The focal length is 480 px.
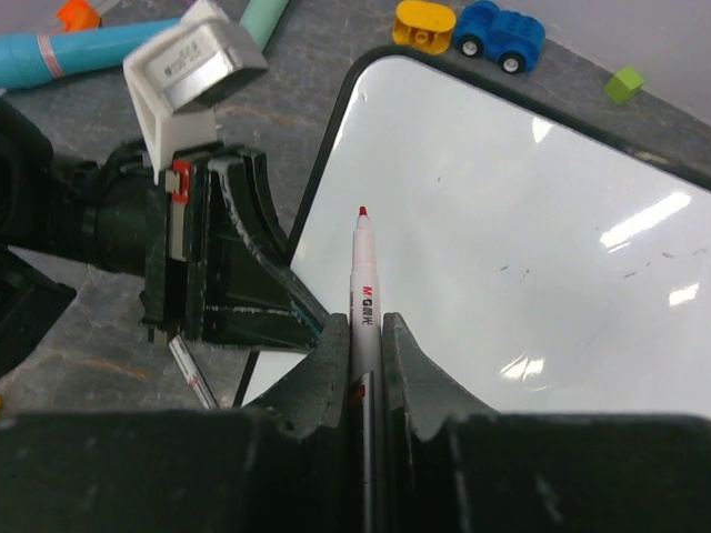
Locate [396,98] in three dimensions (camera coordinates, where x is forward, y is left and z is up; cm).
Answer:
(21.7, -1.8, 7.6)

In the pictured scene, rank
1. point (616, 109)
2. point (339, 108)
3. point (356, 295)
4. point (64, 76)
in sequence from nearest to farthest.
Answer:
point (356, 295)
point (339, 108)
point (64, 76)
point (616, 109)

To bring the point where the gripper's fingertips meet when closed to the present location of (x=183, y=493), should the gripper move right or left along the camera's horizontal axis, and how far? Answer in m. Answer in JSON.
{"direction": "left", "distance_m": 0.016}

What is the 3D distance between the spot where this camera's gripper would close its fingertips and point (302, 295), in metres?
0.109

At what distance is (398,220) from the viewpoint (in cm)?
23.6

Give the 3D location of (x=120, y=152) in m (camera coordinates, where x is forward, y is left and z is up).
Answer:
(0.247, 0.119, 0.058)

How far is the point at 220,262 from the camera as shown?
0.818 feet

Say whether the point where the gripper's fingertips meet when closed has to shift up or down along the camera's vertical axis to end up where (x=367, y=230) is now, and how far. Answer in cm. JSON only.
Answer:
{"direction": "up", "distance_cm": 3.1}

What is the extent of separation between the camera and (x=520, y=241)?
8.83 inches

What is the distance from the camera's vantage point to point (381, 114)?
22.1 centimetres

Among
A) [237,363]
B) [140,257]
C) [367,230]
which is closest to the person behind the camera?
[367,230]

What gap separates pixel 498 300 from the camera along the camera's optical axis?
0.237 meters

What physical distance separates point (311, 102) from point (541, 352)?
1.155ft

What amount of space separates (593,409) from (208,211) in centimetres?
21.9

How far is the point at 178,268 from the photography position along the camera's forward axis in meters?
0.242

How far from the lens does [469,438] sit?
0.037m

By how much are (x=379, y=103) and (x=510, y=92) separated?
5.8 centimetres

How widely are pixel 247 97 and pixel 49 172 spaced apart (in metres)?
0.281

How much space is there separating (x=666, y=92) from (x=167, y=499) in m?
0.634

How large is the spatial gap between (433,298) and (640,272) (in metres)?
0.097

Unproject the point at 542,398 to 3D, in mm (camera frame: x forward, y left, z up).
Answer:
(250, -100, -70)

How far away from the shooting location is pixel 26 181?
22.1cm

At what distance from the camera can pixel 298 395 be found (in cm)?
8.5

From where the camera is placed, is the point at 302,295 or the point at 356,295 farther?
the point at 302,295

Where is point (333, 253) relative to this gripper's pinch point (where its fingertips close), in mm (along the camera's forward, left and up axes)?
(102, 16, 24)

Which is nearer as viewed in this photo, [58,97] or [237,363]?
[237,363]
